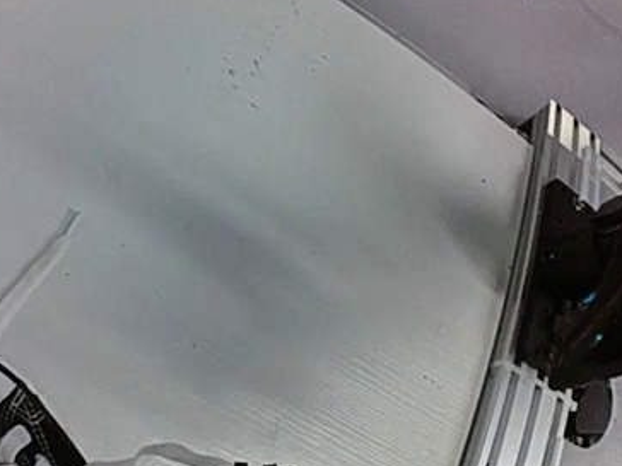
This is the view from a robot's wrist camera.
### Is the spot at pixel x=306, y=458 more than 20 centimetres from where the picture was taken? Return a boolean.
True

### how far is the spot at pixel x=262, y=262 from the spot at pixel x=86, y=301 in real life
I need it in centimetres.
About 12.3 centimetres apart.

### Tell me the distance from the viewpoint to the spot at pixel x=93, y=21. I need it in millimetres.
403 millimetres.

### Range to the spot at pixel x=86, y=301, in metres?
Around 0.334 metres.

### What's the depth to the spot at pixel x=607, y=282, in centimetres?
It's about 19.1 centimetres away.

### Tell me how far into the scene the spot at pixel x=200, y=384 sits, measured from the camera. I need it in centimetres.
I'd say 34.9 centimetres.

